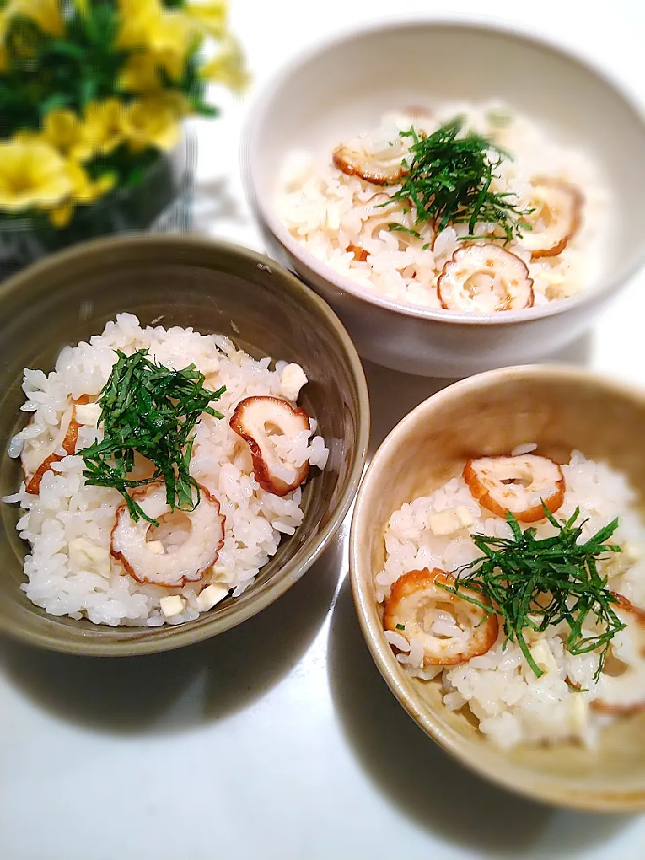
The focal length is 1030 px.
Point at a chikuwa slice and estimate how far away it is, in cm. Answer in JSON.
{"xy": [439, 617], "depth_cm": 28.0}
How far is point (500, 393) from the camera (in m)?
0.288
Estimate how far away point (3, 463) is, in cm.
29.7
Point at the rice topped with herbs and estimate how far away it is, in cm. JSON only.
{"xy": [450, 200], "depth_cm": 32.1}
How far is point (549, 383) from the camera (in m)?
0.287
